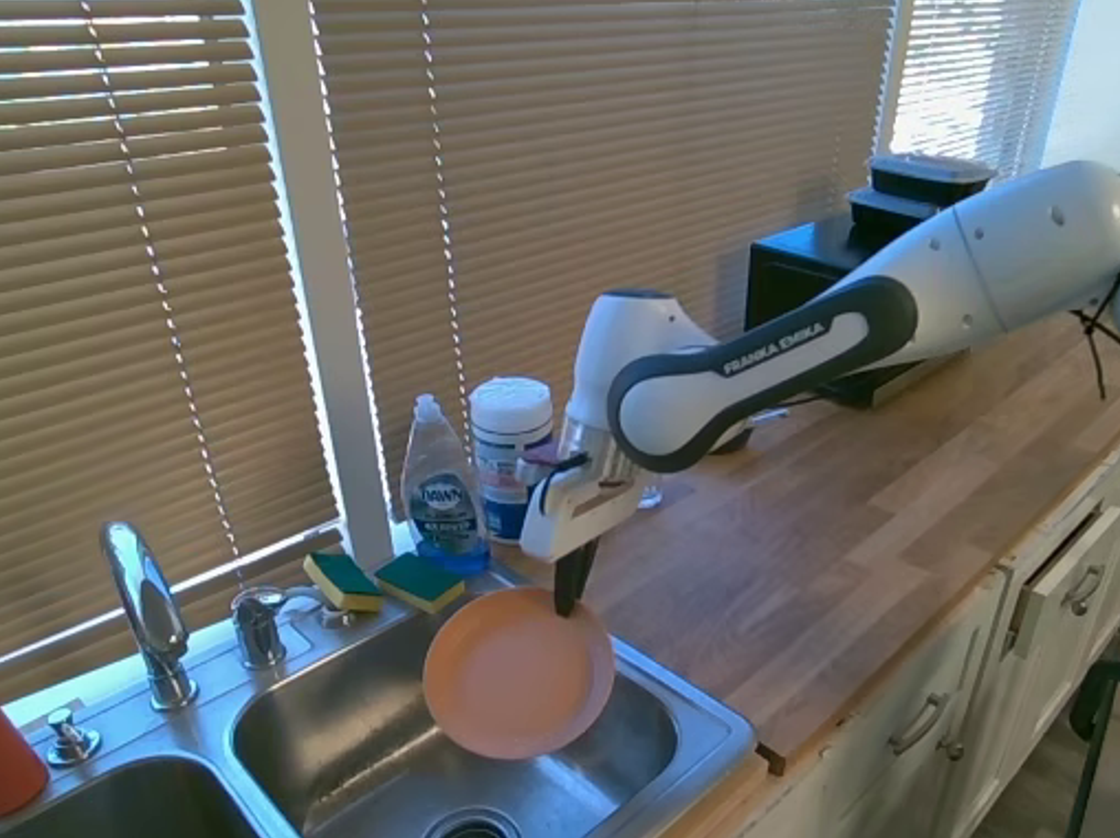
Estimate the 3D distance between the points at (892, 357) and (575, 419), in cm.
30.0
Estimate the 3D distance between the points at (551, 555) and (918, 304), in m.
0.39
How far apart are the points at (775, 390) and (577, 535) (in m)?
0.27
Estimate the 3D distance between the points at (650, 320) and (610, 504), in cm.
20.8
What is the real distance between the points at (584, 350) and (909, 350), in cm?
29.4
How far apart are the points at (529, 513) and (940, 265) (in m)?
0.41
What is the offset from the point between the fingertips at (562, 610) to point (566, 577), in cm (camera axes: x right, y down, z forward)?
0.5, -3.9, -3.1
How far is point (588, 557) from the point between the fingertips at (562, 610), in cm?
6.8
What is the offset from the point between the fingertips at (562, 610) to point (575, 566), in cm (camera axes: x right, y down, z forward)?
1.5, -5.2, -4.2
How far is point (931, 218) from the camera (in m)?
0.70
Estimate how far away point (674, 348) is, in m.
0.82
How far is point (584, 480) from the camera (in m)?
0.86
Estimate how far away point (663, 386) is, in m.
0.72
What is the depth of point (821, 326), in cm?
67.8
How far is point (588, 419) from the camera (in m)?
0.84
